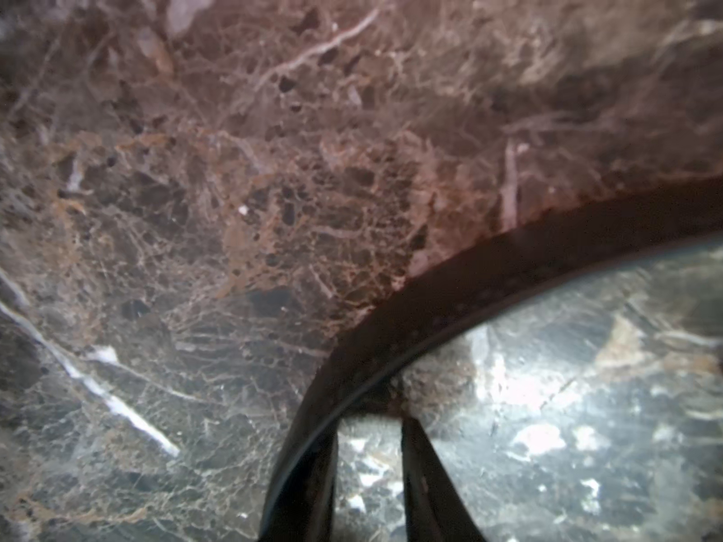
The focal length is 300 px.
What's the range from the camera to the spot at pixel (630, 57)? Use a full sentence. The spot at pixel (630, 57) lies at roughly 64 mm from the camera.
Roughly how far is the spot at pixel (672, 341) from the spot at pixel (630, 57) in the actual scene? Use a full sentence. Between the spot at pixel (672, 341) and the spot at pixel (630, 57), the distance is 67 mm.
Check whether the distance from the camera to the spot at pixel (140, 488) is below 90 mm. No.
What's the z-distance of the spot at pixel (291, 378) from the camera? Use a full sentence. The spot at pixel (291, 378) appears at a camera distance of 98 mm.
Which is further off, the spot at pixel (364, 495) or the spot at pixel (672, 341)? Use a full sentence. Of the pair the spot at pixel (364, 495) and the spot at pixel (672, 341), the one farther out is the spot at pixel (364, 495).
